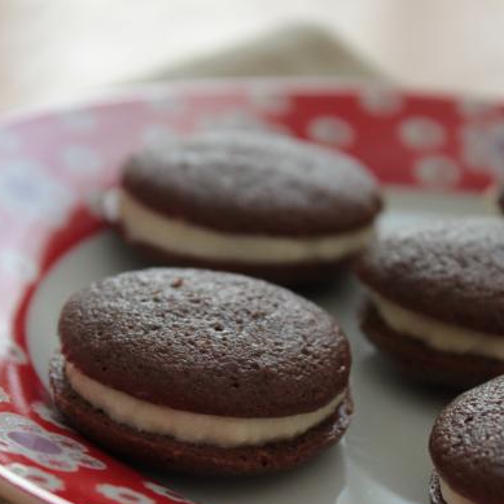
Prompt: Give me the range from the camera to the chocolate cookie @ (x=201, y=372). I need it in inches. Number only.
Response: 12.5

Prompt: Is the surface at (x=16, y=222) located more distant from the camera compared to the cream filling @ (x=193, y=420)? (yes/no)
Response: yes

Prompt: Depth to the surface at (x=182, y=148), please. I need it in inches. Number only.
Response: 16.3

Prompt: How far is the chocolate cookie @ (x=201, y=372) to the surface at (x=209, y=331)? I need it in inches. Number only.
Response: 0.5

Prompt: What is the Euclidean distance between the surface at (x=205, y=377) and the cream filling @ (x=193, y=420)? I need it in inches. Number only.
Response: 0.3

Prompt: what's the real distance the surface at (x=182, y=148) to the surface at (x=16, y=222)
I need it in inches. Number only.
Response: 1.7

